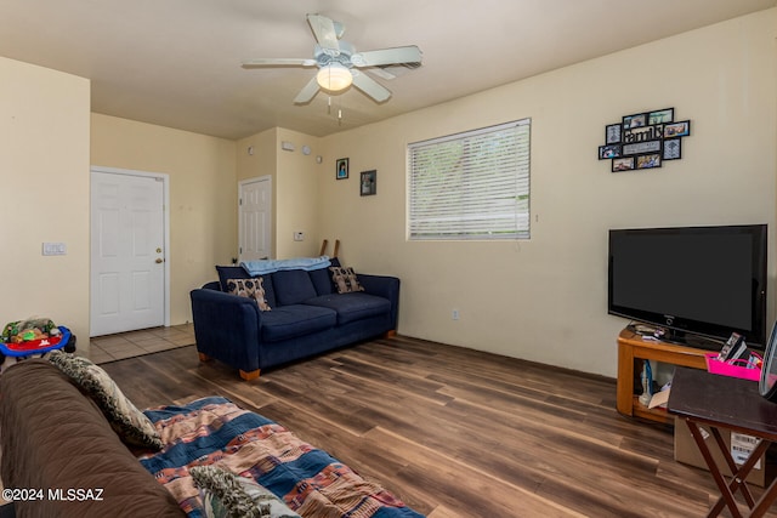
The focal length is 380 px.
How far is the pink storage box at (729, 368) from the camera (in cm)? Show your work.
Opposite edges: (705, 361), (761, 375)
Physical span: about 29.1 cm
Apparent span = sqrt((761 - 705)^2 + (375 - 361)^2) = 58 px
Distance = focal length * physical span / apparent span = 380 * 29.1 / 58 = 190.7 cm
